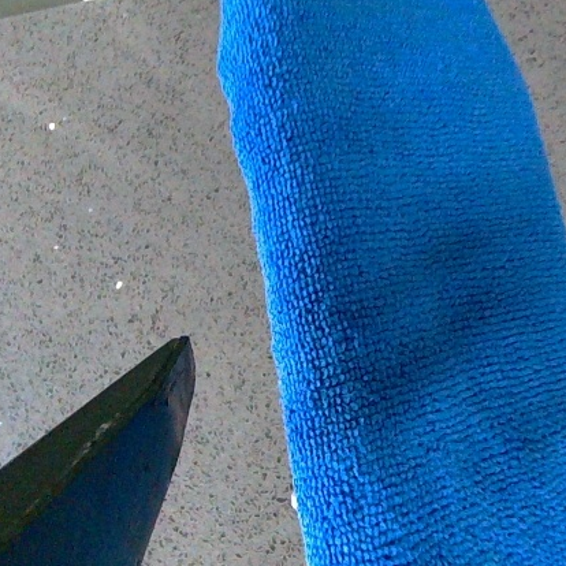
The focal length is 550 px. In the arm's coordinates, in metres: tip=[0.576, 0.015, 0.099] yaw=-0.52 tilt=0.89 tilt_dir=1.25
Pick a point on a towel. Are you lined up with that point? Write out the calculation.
Towel: at (399, 183)
Going straight down, the gripper lands at: (420, 376)
Gap right in the image ≈ -0.005 m
Gap up in the image ≈ 0.050 m
Image right, in the arm's axes = (cos(yaw), sin(yaw)) = (cos(-0.52), sin(-0.52)) = (0.868, -0.497)
Image up, in the arm's axes = (-sin(yaw), cos(yaw)) = (0.497, 0.868)
Move = gap right × image right + gap up × image up = -0.005 × (0.868, -0.497) + 0.050 × (0.497, 0.868) = (0.021, 0.046) m
Goal = tip + move = (0.576, 0.015) + (0.021, 0.046) = (0.597, 0.061) m
Distance to move = √(0.021² + 0.046²) = 0.051 m
Lined up (within 0.02 m)? 0.051 ≥ 0.02, so no
